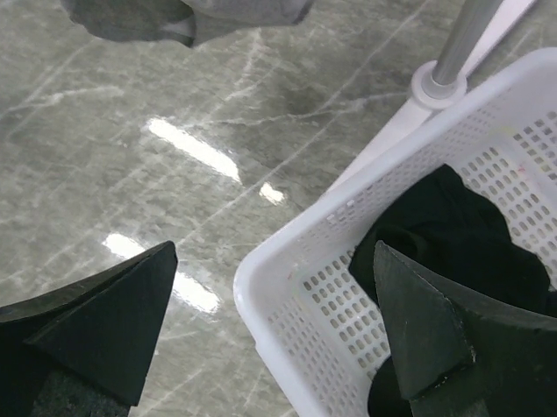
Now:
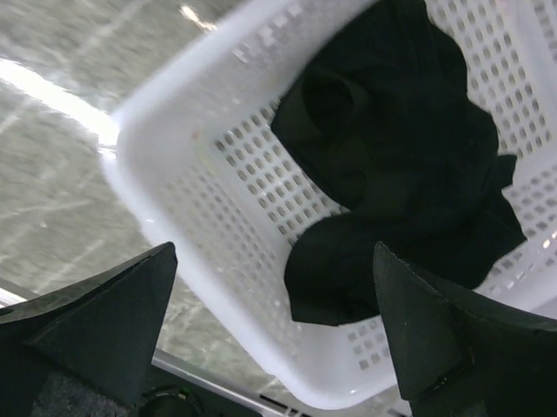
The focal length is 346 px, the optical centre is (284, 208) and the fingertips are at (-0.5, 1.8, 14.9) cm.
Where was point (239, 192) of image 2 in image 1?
[323, 325]
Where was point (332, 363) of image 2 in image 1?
out of view
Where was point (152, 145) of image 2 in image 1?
[264, 283]
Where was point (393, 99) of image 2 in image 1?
[448, 245]
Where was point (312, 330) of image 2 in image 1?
out of view
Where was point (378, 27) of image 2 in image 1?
[427, 194]
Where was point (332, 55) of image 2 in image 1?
[395, 215]
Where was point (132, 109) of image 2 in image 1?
[255, 256]
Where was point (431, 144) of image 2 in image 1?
[488, 281]
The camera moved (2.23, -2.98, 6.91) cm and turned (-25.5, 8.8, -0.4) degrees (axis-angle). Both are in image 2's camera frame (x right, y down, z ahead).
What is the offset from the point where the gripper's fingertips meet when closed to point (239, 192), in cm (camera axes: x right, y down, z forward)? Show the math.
Same point in image 1: (323, 325)
Lens distortion: small
With the camera's turn undone = (323, 325) rotated by (25.5, -8.8, 0.4) degrees = (268, 166)
Shift in x = 268 − 239 = 29 px
Pixels from centre = 268 − 284 = -16 px
Depth = (focal length × move right − pixels from centre × move ahead) / shift = (346 × 2.23 − (-16) × 6.91) / 29 = (771.58 − (-110.56)) / 29 = 882.14 / 29 = 30.4 cm
Right of the camera = (x − centre x) × depth / focal length = (239 − 284) × 30.4 / 346 = -4.0 cm
Down from the camera = (y − centre y) × depth / focal length = (192 − 208) × 30.4 / 346 = -1.4 cm
Offset = (right, down, depth) − fingertips = (-4.0, -1.4, 30.4) − (-0.5, 1.8, 14.9) = (-3.5, -3.2, 15.5) cm
Is that point where the fingertips would close? no
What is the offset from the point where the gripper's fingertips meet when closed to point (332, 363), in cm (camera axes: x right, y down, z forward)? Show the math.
Same point in image 1: out of view, so can't triangulate
Estimated depth ≈ 27.7 cm
Right of the camera ≈ 3.9 cm
Down from the camera ≈ 12.6 cm
Offset = (right, down, depth) − fingertips = (3.9, 12.6, 27.7) − (-0.5, 1.8, 14.9) = (4.4, 10.8, 12.8) cm
Is that point where the fingertips would close? no
